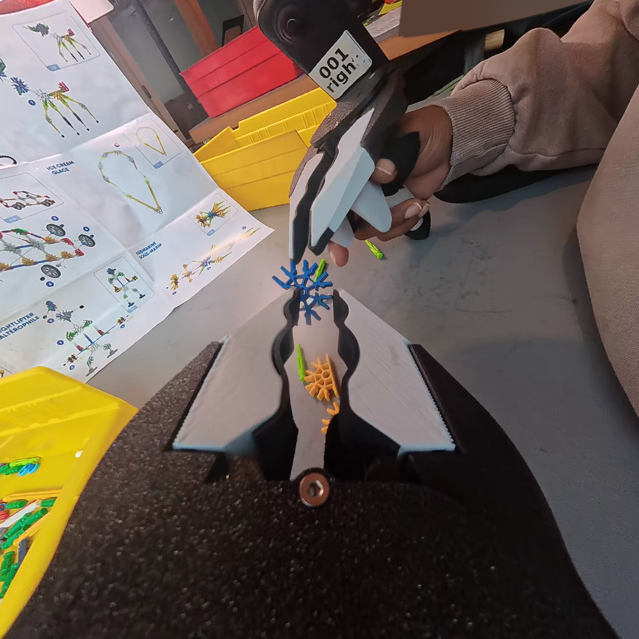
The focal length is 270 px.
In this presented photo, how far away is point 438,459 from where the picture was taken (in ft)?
0.202

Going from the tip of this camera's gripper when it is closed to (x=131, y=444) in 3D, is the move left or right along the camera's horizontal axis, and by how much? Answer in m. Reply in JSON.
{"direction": "left", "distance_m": 0.045}

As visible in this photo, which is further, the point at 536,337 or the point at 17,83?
the point at 17,83

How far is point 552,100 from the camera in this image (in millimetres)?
229

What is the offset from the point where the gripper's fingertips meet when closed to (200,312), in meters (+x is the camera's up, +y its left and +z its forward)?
(-0.006, 0.154, 0.193)

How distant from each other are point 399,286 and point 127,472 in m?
0.233

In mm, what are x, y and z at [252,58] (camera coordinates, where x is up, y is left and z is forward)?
(568, 145, 583)

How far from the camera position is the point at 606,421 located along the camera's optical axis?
0.138 m

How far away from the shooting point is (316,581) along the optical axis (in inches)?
1.62

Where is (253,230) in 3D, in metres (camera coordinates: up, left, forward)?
(0.144, 0.107, 0.435)

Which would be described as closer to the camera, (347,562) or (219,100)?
(347,562)

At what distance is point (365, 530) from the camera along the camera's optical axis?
47mm

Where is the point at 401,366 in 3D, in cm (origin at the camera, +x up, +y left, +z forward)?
(-1.5, -2.7, 8.7)

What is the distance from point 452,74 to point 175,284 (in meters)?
0.677

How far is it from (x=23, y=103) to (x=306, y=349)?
1.613 feet

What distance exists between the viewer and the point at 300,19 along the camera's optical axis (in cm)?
17.5

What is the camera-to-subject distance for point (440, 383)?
3.19 inches

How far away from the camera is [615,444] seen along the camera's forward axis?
13.1 centimetres

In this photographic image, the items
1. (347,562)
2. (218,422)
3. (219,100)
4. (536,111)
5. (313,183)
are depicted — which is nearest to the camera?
(347,562)

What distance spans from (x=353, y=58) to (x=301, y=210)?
126 millimetres

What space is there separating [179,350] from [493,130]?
14.98 inches

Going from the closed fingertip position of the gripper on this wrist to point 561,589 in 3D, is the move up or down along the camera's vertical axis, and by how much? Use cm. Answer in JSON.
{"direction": "down", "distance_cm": 5.8}

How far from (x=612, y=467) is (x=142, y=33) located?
5276mm

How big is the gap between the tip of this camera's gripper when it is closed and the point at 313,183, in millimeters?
91

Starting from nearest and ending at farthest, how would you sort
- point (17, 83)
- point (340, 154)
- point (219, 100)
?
point (340, 154), point (17, 83), point (219, 100)

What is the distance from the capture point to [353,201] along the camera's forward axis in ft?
0.516

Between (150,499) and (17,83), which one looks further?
(17,83)
